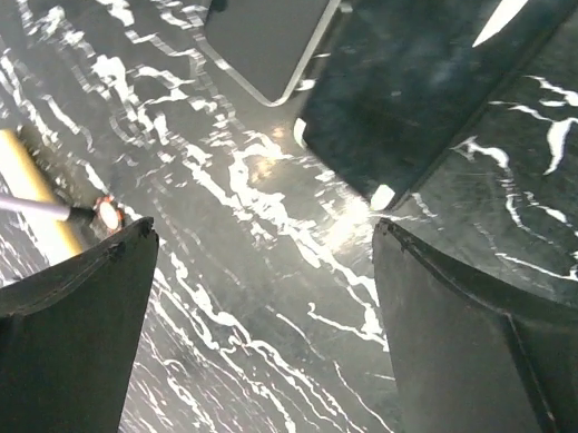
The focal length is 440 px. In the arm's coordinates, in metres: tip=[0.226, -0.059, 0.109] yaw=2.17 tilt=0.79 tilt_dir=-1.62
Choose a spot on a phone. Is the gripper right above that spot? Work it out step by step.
Phone: at (431, 42)
Spot straight below the gripper: (383, 150)
Gap right in the image ~ 0.016 m
Gap up in the image ~ 0.054 m
Image right, in the arm's axes = (cos(yaw), sin(yaw)) = (cos(2.17), sin(2.17)) = (-0.564, 0.826)
Image up, in the arm's axes = (-sin(yaw), cos(yaw)) = (-0.826, -0.564)
Move = gap right * image right + gap up * image up = 0.016 * (-0.564, 0.826) + 0.054 * (-0.826, -0.564) = (-0.054, -0.017) m
Target = tip + move = (0.226, -0.059) + (-0.054, -0.017) = (0.172, -0.076) m
Distance to move = sqrt((-0.054)**2 + (-0.017)**2) = 0.057 m
Lined up (within 0.02 m)? 0.057 >= 0.02, so no
